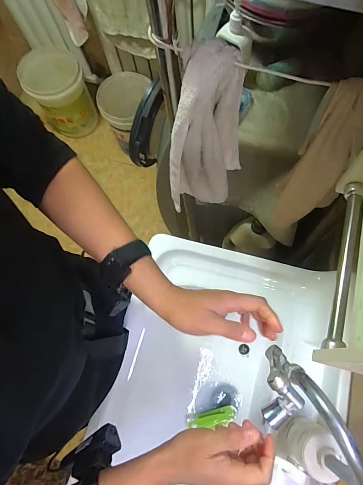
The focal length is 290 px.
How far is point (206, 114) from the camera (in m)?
0.55
